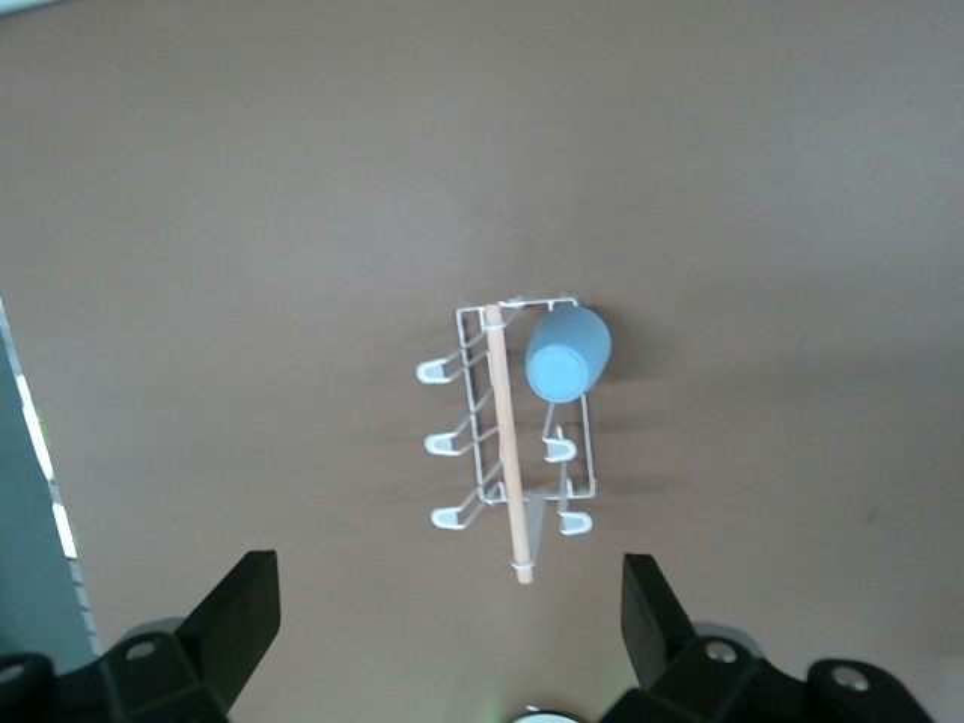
Input: How far should the jaws open to grab the light-blue cup? Report lengths in cm.
Output: 6.7
Input: the depth at the light-blue cup? Report lengths in cm.
Output: 48.9
